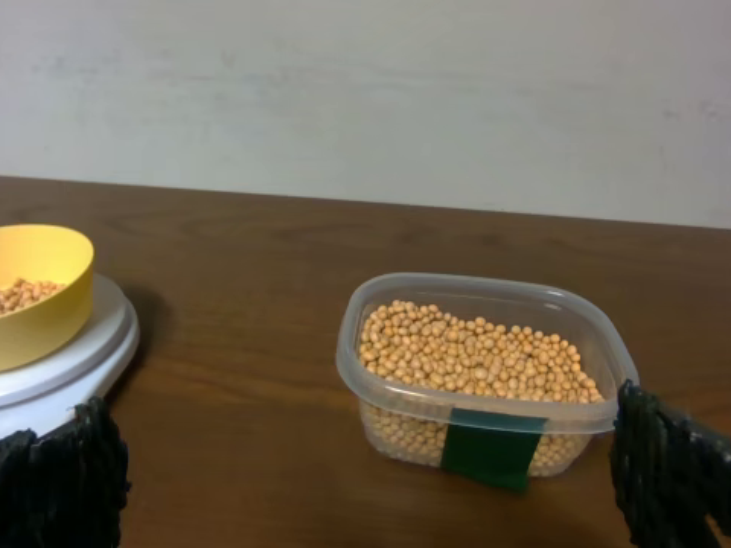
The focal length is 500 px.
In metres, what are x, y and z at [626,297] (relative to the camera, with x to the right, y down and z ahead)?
(0.238, 0.022, 0.454)

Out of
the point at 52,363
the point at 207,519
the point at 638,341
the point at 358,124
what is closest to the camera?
the point at 207,519

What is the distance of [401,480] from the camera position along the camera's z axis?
281 millimetres

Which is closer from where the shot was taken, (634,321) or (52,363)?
(52,363)

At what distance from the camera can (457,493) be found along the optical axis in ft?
0.903

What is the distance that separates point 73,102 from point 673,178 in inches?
27.97

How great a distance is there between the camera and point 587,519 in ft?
0.868

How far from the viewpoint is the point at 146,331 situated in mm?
388

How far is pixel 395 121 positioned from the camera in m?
0.560

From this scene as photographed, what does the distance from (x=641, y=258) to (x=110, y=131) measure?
0.629 meters

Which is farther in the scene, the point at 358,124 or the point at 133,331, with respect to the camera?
the point at 358,124

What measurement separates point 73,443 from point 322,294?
360 mm

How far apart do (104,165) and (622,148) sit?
62.5cm

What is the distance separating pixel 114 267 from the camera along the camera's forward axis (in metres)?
0.469

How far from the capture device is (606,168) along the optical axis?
56.5 centimetres

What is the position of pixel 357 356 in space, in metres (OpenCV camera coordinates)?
(-0.005, 0.045, 0.270)

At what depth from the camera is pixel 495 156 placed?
570mm

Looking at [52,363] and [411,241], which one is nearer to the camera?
[52,363]

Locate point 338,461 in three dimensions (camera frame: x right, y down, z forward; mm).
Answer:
(-16, 110, 290)

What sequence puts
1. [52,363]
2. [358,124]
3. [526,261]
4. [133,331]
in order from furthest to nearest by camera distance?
1. [358,124]
2. [526,261]
3. [133,331]
4. [52,363]

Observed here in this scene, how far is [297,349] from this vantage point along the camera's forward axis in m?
0.375

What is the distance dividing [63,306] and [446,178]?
0.429m

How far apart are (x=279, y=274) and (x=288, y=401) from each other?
0.165 m
